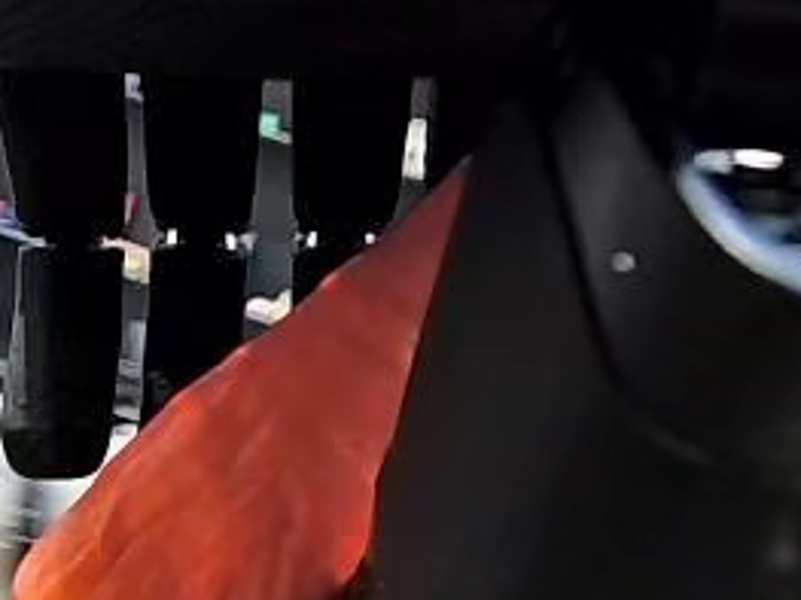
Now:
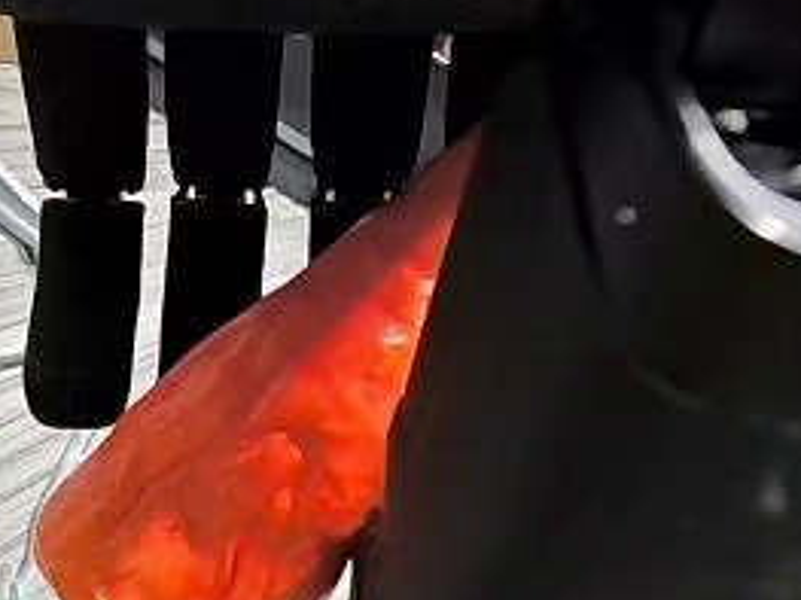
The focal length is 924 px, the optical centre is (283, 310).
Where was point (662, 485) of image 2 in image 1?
on the gripper
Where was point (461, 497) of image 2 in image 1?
on the gripper
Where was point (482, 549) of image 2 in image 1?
on the gripper
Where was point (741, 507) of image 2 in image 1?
on the gripper
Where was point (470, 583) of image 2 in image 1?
on the gripper
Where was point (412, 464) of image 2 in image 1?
on the gripper
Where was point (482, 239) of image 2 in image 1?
on the gripper
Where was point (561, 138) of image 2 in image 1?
on the gripper
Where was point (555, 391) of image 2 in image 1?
on the gripper
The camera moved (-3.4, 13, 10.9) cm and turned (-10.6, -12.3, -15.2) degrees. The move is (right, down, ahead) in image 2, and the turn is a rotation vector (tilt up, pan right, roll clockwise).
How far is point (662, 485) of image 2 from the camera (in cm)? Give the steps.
Match in image 1: it moves with the camera, so can't triangulate
Estimated depth ~ 6.4 cm
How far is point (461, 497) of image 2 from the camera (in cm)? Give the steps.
Match in image 1: it moves with the camera, so can't triangulate
Estimated depth ~ 7.7 cm
